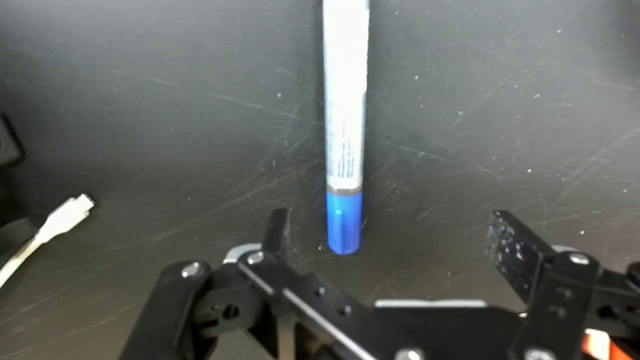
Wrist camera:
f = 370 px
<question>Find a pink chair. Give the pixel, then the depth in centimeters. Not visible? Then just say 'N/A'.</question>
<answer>N/A</answer>
<question>Quick one: depth of the white plug, in centimeters? Not visible? Then just say 'N/A'.</question>
<answer>18.4</answer>
<question>Where along the depth axis is point (69, 171), counting from the camera, in centimeters?</question>
<answer>18.2</answer>
<question>Based on this photo, what's the distance between the marker at (344, 124) and point (248, 236), in centimeters? Not visible? Then just say 'N/A'.</question>
<answer>8.4</answer>
<question>What depth would a depth sensor at the camera report for point (367, 118), in centimeters?</question>
<answer>17.9</answer>
